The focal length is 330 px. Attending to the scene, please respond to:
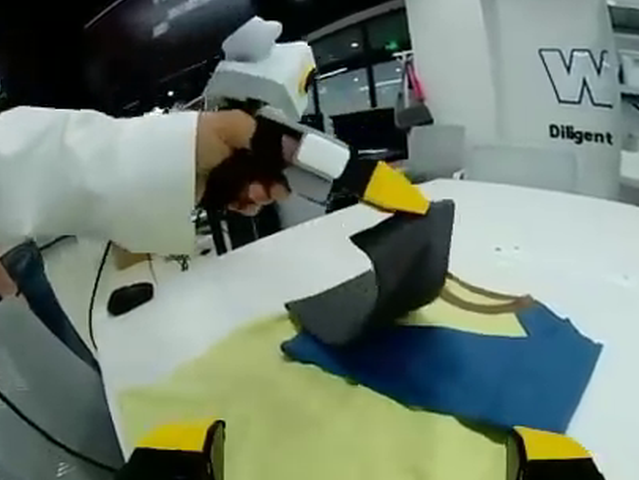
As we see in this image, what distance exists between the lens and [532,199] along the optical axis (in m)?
0.792

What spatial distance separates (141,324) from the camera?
1.501 ft

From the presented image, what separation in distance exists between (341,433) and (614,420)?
0.227 metres

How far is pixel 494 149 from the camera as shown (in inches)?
42.72

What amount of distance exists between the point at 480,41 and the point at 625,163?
4.661ft

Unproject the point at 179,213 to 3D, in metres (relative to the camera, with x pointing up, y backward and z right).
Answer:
(0.020, -0.222, -0.100)

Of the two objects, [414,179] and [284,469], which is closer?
[284,469]

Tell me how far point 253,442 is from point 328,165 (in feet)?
0.709

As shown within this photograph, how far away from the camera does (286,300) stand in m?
0.458

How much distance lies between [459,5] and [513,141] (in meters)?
1.232

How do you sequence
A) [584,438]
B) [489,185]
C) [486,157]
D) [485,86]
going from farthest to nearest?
[485,86]
[486,157]
[489,185]
[584,438]

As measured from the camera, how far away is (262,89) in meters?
0.208

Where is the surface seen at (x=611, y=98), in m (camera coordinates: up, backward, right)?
(1.145, -1.572, 2.079)

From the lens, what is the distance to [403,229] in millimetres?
226

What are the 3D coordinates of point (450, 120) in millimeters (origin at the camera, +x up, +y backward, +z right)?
(993, -2432, 1031)

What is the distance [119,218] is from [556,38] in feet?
9.618

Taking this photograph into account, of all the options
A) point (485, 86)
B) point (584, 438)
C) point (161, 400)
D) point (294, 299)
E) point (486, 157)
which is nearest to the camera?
point (584, 438)

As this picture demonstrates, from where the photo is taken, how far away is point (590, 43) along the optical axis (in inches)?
60.31

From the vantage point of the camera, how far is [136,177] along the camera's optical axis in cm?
20.6

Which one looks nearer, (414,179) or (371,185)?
(371,185)

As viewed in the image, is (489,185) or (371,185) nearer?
(371,185)

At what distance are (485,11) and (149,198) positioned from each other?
2847 millimetres

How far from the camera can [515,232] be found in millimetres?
568
